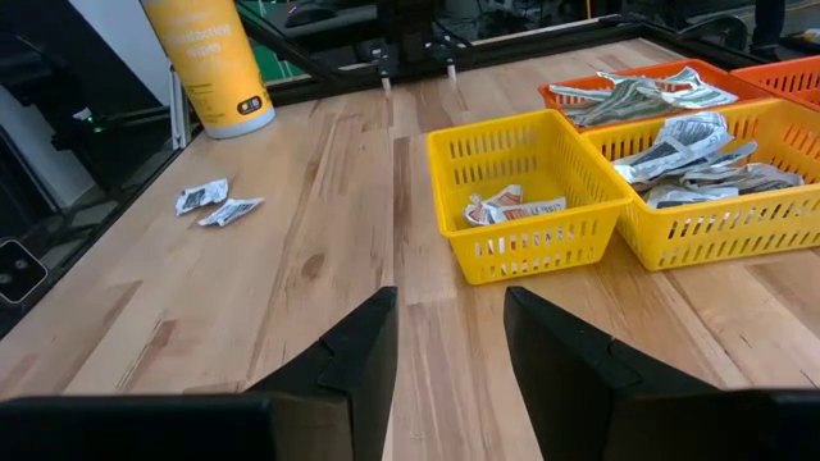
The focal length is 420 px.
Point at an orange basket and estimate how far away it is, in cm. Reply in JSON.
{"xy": [715, 77], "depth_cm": 36.4}
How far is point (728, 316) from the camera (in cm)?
23.1
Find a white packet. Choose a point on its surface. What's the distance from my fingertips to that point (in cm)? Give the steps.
Where the fingertips would meet: at (456, 303), depth ≈ 10.9 cm
White packet: at (209, 194), depth ≈ 46.2 cm
Forward = object depth - fingertip depth = 46.2 - 10.9 = 35.3 cm
Right of the fingertips ≈ -23.9 cm
Down from the fingertips ≈ -6.1 cm
Total distance = √(forward² + right² + down²) = √(35.3² + (-23.9)² + (-6.1)²) = 43.1 cm
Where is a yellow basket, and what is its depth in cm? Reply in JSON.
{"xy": [525, 149], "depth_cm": 36.8}
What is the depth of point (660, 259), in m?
0.254
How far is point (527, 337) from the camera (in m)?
0.089
